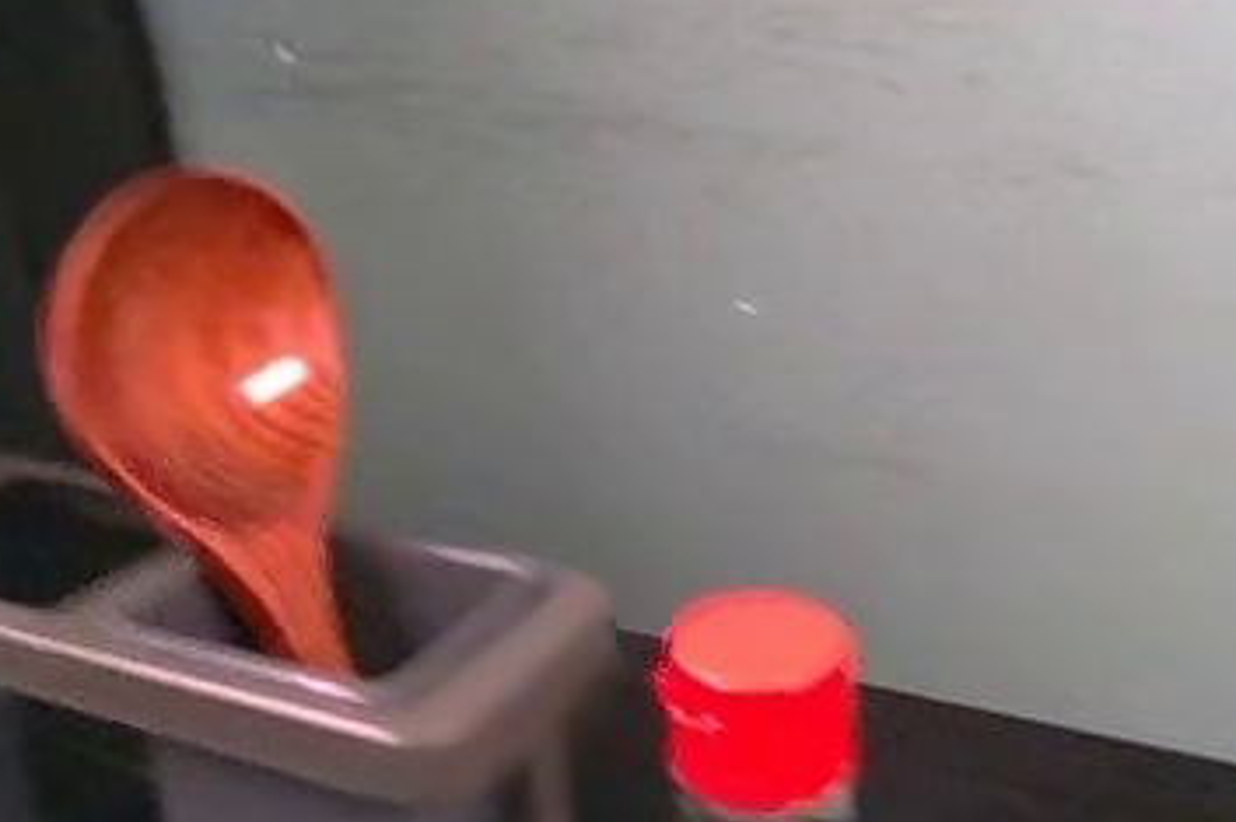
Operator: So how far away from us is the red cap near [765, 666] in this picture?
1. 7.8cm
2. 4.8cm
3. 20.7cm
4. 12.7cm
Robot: 3
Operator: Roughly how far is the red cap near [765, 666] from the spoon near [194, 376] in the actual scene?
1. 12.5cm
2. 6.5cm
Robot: 1
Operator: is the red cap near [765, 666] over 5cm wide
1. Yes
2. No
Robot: 2
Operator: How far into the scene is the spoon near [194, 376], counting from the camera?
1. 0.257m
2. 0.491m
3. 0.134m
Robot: 1
